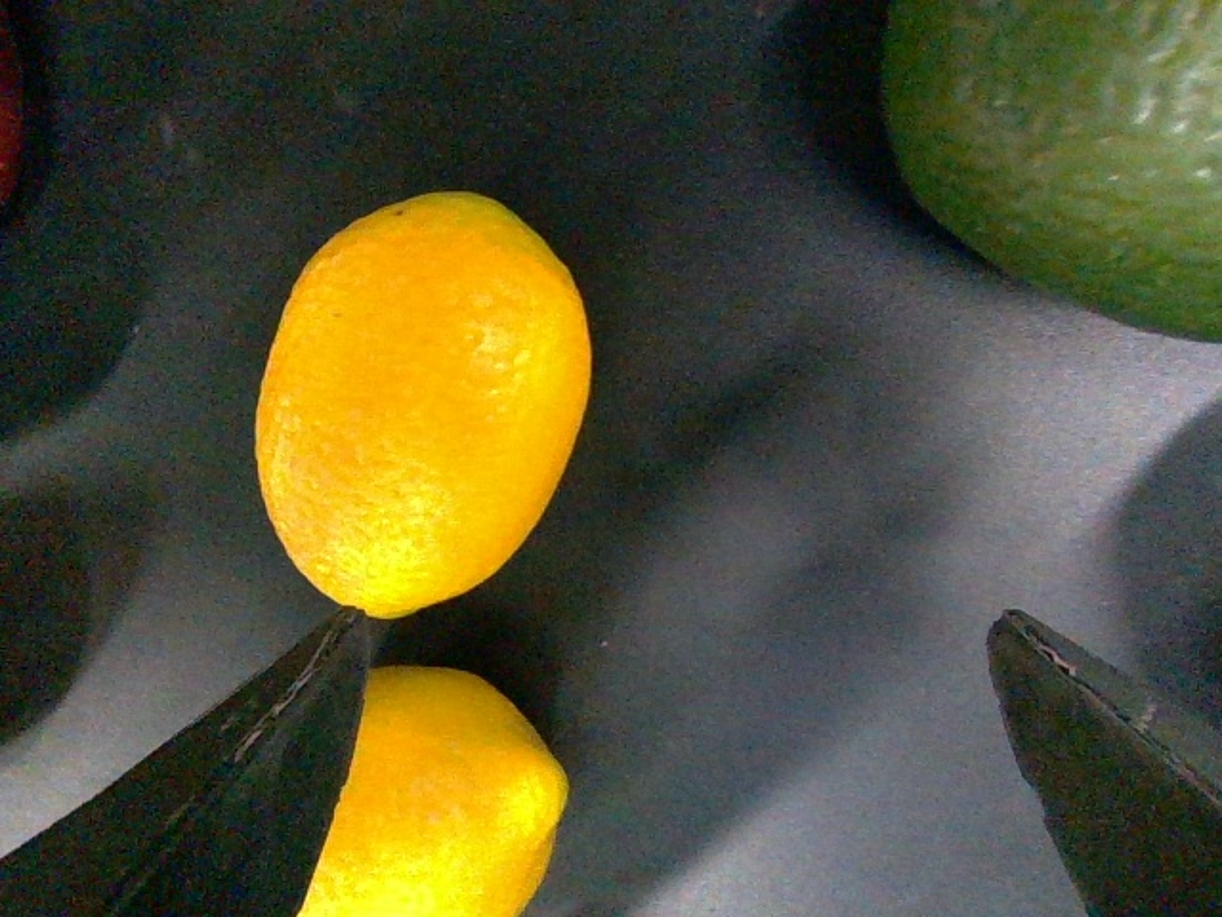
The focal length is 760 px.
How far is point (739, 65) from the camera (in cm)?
14.5
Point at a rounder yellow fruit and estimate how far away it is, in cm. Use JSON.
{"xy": [422, 400], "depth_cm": 12.1}
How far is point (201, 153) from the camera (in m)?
0.17
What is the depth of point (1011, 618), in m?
0.10
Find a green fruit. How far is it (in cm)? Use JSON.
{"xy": [1054, 125], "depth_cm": 9.2}
